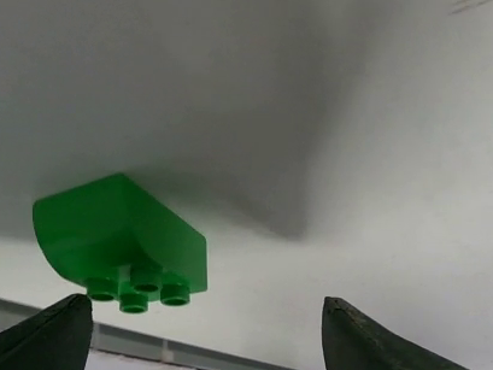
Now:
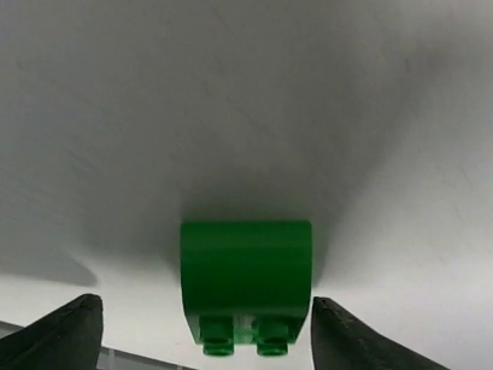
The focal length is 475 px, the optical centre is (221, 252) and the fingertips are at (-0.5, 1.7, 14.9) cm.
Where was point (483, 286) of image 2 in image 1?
[430, 235]
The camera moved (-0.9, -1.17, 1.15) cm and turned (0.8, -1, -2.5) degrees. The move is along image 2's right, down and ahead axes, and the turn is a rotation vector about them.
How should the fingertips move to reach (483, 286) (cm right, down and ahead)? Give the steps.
In image 1: (430, 235)
Lens distortion: small
With the camera's turn undone = (430, 235) rotated by (-0.8, 1, 2.5) degrees = (440, 251)
Disparity in x = 440 − 483 = -43 px
Pixels from centre = 440 − 221 = 219 px
Depth = (focal length × move right − pixels from centre × move ahead) ÷ disparity = (475 × (-0.9) − 219 × 1.15) ÷ (-43) = (-427.5 − 251.85) ÷ (-43) = -679.35 ÷ (-43) = 15.8 cm
Right of the camera = (x − centre x) × depth ÷ focal length = (483 − 221) × 15.8 ÷ 475 = 8.7 cm
Down from the camera = (y − centre y) × depth ÷ focal length = (286 − 252) × 15.8 ÷ 475 = 1.1 cm
Offset = (right, down, depth) − fingertips = (8.7, 1.1, 15.8) − (-0.5, 1.7, 14.9) = (9.2, -0.6, 0.9) cm
Between the fingers? no
